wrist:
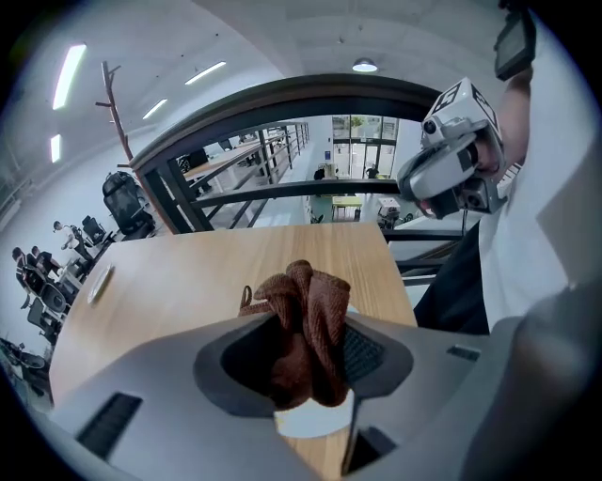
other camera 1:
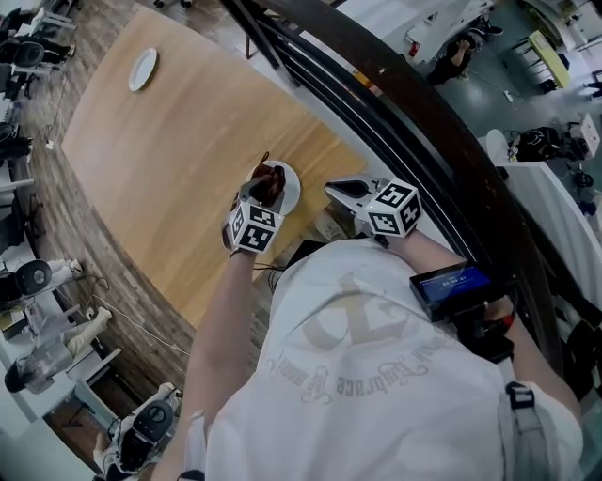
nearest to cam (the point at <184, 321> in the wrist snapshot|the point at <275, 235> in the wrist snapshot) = The point at <184, 321> in the wrist snapshot.
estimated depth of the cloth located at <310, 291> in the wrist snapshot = 9 cm.
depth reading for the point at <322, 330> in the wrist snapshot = 7 cm.
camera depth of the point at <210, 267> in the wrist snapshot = 24 cm.
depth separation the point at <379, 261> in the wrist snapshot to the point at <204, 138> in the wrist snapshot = 4 cm.
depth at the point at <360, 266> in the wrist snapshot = 21 cm.
